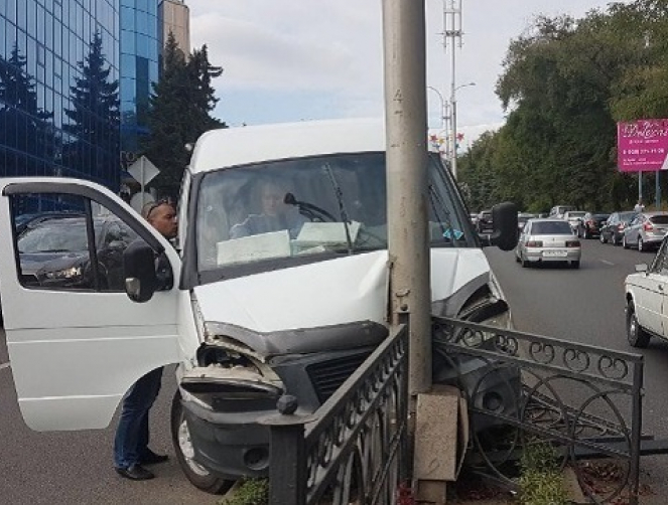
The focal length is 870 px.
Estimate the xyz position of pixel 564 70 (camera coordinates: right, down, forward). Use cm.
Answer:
(1546, -1219, 5808)

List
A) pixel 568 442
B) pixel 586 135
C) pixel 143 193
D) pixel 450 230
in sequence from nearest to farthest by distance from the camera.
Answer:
pixel 568 442, pixel 450 230, pixel 143 193, pixel 586 135

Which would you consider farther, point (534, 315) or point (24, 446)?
point (534, 315)

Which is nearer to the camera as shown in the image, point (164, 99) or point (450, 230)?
point (450, 230)

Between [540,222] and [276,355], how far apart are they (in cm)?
2336

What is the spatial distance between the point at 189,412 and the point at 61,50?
4231 cm

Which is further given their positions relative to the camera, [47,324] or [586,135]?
[586,135]

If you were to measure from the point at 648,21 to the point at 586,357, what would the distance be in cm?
2872

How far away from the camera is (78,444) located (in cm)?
693

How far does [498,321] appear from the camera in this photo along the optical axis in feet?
18.1

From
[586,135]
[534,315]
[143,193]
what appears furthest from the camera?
[586,135]

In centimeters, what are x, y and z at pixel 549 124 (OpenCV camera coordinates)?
(1640, -977, 6595)

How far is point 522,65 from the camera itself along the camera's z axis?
61570mm

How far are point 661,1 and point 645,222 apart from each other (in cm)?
925

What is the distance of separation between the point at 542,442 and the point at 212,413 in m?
1.97

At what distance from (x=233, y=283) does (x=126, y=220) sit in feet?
3.10

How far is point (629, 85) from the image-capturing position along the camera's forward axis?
2064 inches

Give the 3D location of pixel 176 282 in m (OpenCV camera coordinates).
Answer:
(-1.01, 0.19, 5.61)

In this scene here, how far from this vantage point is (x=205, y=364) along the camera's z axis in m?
4.85

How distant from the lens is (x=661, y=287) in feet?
31.4

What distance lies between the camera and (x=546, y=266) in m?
27.0

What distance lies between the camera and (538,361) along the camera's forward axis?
486 cm

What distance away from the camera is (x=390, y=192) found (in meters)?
5.34
